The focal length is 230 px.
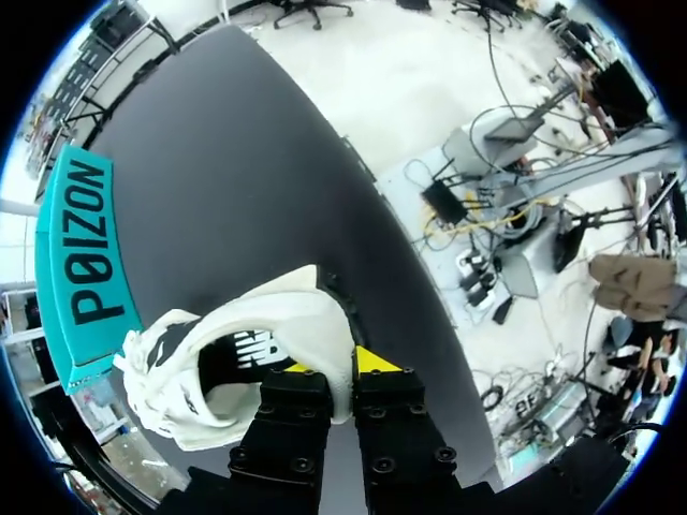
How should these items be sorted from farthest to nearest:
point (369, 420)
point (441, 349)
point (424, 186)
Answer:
point (424, 186), point (441, 349), point (369, 420)

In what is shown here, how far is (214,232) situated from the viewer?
0.795 feet

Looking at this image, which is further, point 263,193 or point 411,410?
point 263,193

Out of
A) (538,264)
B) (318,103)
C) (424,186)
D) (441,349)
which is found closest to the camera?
(441,349)

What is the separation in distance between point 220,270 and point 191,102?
30.9cm

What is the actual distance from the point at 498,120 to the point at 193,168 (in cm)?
104.8

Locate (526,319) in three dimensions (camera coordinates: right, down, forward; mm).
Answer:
(1057, 325, 973)

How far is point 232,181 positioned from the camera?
24.2 centimetres

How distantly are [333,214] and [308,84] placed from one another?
50.42 inches

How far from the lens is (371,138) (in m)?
0.989

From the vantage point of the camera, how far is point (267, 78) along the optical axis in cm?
24.4

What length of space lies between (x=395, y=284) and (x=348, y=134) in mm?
1006

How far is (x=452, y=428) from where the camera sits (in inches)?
9.33

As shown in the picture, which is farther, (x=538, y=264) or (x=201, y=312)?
(x=538, y=264)

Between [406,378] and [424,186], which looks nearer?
[406,378]

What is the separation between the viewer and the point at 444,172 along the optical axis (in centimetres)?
85.7

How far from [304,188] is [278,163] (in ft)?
0.155

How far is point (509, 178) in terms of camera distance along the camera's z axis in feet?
2.165

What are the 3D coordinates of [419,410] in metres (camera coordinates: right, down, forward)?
(0.027, 0.053, 0.065)

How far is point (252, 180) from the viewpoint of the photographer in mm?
242

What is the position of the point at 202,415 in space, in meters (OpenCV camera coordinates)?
(-0.081, 0.087, 0.089)

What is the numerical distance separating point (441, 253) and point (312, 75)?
49.38 inches

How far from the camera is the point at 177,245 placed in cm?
24.4
